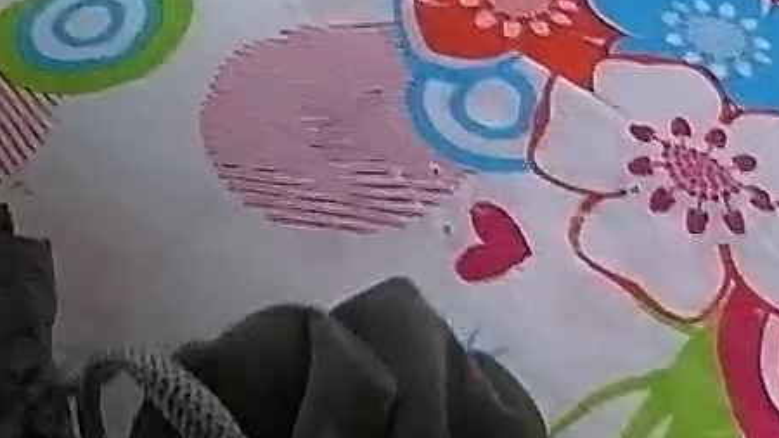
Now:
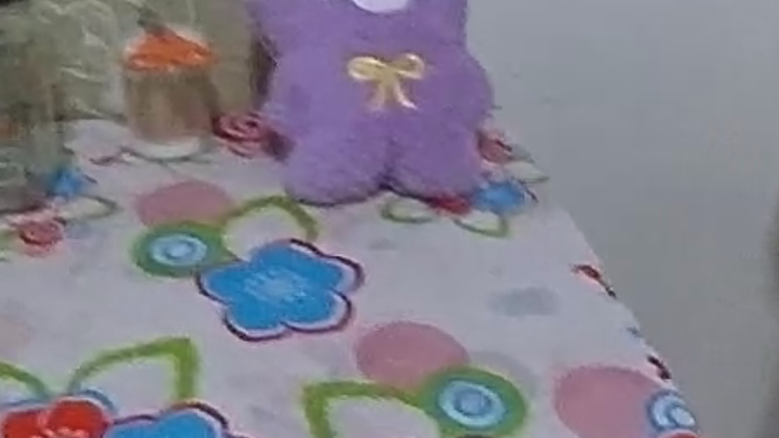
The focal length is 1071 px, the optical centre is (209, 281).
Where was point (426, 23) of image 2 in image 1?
out of view
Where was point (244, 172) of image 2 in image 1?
out of view
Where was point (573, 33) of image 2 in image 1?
out of view
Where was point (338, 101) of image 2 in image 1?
out of view
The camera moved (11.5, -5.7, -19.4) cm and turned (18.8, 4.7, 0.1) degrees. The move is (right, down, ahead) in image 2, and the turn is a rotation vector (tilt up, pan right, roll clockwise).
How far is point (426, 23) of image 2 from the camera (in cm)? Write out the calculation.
In image 1: out of view, so can't triangulate
Depth by eye ≈ 60.7 cm
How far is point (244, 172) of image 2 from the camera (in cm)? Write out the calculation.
In image 1: out of view, so can't triangulate
Depth by eye ≈ 66.3 cm
